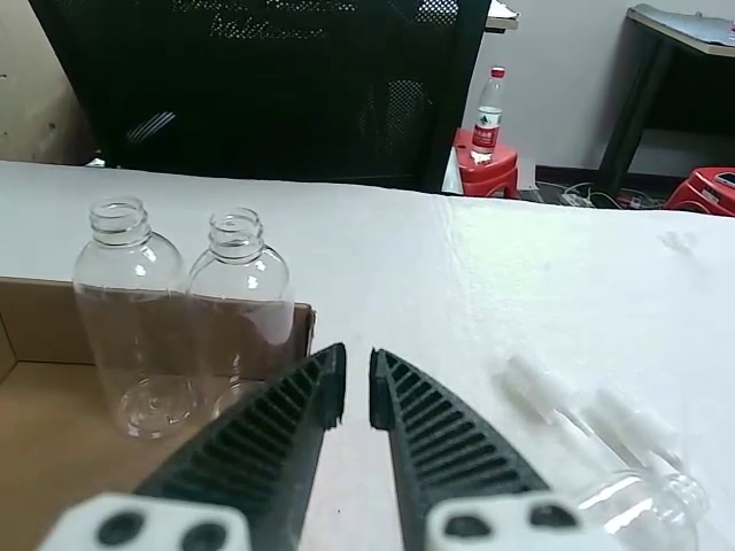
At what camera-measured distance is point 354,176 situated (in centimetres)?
73.0

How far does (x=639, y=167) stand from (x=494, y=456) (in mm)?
2142

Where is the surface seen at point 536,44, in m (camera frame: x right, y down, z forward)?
(0.596, -0.765, 1.776)

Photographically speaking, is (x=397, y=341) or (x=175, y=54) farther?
(x=175, y=54)

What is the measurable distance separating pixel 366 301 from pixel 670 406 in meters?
0.219

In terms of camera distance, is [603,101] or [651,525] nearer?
[651,525]

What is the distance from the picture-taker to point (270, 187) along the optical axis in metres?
0.550

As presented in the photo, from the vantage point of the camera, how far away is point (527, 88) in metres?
1.867

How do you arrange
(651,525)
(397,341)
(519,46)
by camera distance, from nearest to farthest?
(651,525)
(397,341)
(519,46)

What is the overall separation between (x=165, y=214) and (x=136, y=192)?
0.063 metres

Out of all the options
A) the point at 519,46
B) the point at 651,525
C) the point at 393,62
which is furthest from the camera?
the point at 519,46

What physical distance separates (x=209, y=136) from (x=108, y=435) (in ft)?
1.625

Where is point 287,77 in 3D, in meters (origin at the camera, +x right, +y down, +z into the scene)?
(-0.092, -0.239, 0.651)

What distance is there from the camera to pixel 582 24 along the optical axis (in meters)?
1.728

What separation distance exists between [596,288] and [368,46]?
15.23 inches

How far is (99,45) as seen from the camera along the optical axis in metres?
0.638

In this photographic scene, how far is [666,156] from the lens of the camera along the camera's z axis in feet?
6.239

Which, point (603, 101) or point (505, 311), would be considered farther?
point (603, 101)

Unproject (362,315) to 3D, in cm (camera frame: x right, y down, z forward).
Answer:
(0.1, 3.5, 39.2)

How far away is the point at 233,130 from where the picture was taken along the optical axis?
2.287 feet

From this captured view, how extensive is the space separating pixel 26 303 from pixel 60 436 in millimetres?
79

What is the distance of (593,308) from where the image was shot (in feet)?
1.395

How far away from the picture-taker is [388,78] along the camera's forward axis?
2.125 ft
